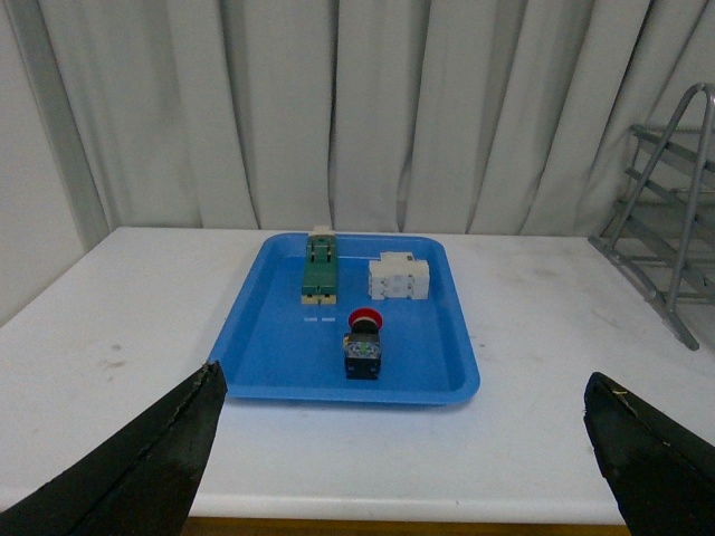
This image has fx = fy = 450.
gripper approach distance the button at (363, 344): 11.1 in.
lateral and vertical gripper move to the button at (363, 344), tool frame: Left by 0.1 in, then down by 8.7 in.
